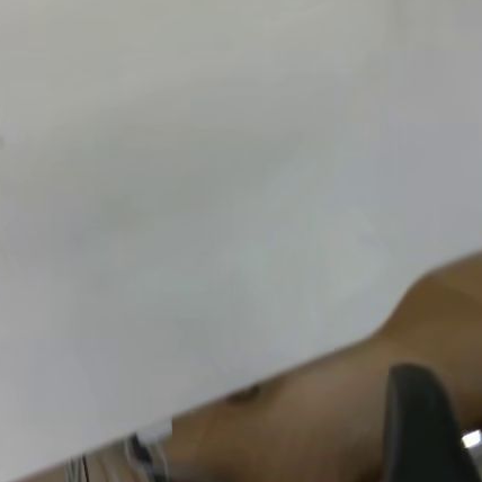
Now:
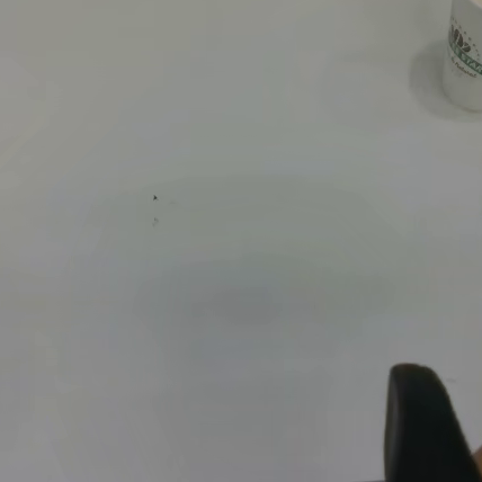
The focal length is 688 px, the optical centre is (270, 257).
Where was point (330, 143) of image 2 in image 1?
[173, 3]
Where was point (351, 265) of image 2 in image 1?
[231, 142]
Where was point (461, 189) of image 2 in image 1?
[328, 25]
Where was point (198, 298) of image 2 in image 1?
[76, 223]
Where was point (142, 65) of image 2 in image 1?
out of view
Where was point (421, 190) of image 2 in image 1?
[286, 37]
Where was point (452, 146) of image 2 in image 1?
out of view
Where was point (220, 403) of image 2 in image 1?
[132, 328]
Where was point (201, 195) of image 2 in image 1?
[42, 102]
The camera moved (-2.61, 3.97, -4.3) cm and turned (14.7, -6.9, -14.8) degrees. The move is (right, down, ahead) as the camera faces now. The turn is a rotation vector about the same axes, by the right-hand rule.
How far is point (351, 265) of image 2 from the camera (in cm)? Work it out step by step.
Match in image 1: (231, 142)
Lens distortion: small
Corrected for the turn = (231, 142) rotated by (-14.7, 6.9, 14.8) degrees = (321, 323)
Shift in y = 323 - 265 = 58 px
Pixels from centre = 323 - 257 = 66 px
Depth = (focal length · move down - pixels from centre · move ahead) / shift = (688 · 3.97 - 66 · (-4.3)) / 58 = (2731.36 - (-283.8)) / 58 = 3015.16 / 58 = 52.0 cm
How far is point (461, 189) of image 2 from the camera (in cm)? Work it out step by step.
Match in image 1: (328, 25)
Lens distortion: small
Corrected for the turn = (328, 25) rotated by (-14.7, 6.9, 14.8) degrees = (441, 237)
Shift in y = 237 - 189 = 48 px
Pixels from centre = 237 - 257 = -20 px
Depth = (focal length · move down - pixels from centre · move ahead) / shift = (688 · 3.97 - (-20) · (-4.3)) / 48 = (2731.36 - 86) / 48 = 2645.36 / 48 = 55.1 cm
